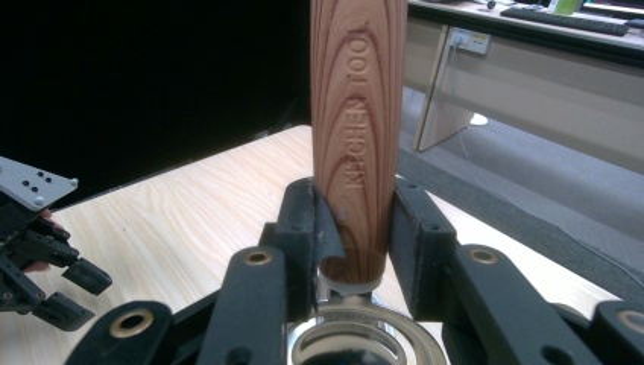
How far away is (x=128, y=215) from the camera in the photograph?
0.47 m

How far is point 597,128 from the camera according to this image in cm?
135.7

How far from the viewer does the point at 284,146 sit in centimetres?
63.1

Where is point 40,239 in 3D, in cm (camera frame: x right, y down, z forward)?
(-26.9, 5.5, 31.3)

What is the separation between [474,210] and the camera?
1640 millimetres

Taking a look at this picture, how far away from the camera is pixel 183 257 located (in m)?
0.41

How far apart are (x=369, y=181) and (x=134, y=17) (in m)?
1.06

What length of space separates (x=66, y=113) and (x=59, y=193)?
30.52 inches

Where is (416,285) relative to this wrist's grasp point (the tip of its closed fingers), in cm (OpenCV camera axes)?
(1.3, 1.7, -3.7)

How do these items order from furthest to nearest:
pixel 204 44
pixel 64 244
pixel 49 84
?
pixel 204 44
pixel 49 84
pixel 64 244

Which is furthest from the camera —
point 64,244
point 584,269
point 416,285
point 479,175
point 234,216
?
point 479,175

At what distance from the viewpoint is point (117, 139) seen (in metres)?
1.02

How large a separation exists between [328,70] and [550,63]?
66.62 inches

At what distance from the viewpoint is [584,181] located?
189.4 centimetres

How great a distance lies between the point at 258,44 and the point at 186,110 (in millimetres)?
364

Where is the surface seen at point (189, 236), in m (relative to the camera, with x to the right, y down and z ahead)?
(-0.176, 0.072, 0.438)

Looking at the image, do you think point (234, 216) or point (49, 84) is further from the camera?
point (49, 84)

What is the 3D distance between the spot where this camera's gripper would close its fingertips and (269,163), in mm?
485

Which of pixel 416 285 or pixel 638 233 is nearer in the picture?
pixel 416 285

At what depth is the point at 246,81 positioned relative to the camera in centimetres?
127.6

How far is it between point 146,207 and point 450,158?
185.9 centimetres

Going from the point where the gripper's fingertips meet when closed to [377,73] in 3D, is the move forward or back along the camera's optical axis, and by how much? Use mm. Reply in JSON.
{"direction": "back", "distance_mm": 39}

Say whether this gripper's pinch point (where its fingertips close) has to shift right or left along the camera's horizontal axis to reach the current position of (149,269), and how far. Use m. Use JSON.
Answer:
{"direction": "left", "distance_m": 0.214}

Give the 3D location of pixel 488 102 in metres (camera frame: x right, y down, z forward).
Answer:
(0.827, -0.394, 1.628)

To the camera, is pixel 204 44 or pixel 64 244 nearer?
pixel 64 244

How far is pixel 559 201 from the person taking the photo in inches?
68.34

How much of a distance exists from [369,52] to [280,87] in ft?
4.63
